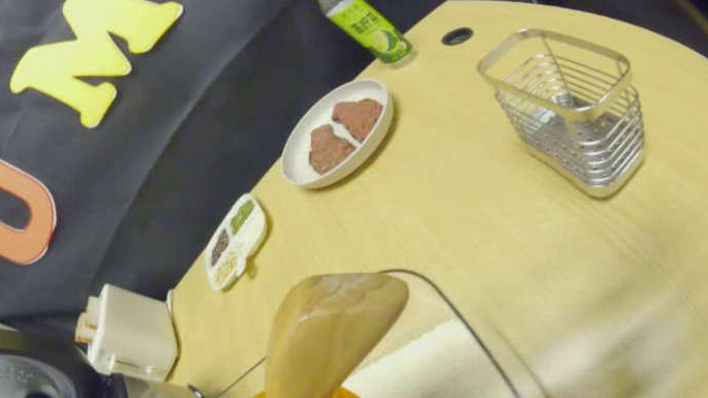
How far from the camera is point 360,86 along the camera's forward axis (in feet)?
1.58

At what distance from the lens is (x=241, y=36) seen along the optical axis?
557mm

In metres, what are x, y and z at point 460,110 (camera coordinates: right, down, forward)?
(0.125, -0.119, 0.357)

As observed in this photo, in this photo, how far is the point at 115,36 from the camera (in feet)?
1.52

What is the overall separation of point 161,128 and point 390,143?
46.9 cm

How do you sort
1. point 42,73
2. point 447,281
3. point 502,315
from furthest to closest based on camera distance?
point 42,73 → point 447,281 → point 502,315

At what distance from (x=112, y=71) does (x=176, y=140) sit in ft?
0.76

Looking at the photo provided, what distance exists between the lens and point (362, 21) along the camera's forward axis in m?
0.41

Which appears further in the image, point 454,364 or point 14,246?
point 14,246

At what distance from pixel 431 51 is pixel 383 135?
7.82 inches

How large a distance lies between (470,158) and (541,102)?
5.10 inches

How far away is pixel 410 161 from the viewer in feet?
1.21

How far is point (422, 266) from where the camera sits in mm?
287

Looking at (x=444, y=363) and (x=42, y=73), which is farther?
(x=42, y=73)

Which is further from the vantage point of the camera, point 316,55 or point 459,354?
point 316,55

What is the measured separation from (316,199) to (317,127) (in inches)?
6.02

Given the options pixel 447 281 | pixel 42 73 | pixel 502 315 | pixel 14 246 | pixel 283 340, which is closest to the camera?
pixel 283 340

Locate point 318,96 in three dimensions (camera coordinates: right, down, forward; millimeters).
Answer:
(-64, -246, 667)

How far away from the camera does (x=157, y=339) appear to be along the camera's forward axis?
45.6cm

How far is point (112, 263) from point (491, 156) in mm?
826

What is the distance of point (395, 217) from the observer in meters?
0.34

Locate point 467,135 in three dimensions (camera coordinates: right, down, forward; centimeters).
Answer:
(12.2, -7.8, 33.2)

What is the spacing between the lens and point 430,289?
26.8 cm
